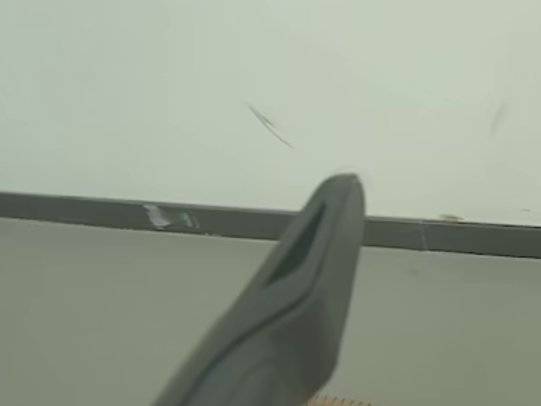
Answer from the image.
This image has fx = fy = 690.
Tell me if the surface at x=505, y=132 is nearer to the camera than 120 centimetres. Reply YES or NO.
YES
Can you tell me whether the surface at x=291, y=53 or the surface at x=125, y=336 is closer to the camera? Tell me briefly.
The surface at x=291, y=53 is the nearer one.
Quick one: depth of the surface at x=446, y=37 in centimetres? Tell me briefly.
That's 60.4 centimetres.
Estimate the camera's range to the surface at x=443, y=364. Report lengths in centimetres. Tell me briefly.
That's 66.9 centimetres.
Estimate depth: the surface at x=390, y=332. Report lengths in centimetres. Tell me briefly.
The camera is 72.2 centimetres from the surface at x=390, y=332.
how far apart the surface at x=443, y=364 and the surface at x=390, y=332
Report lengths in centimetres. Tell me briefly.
Roughly 7.3 centimetres in a straight line.
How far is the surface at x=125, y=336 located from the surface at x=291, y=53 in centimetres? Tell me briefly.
That's roughly 37.0 centimetres.
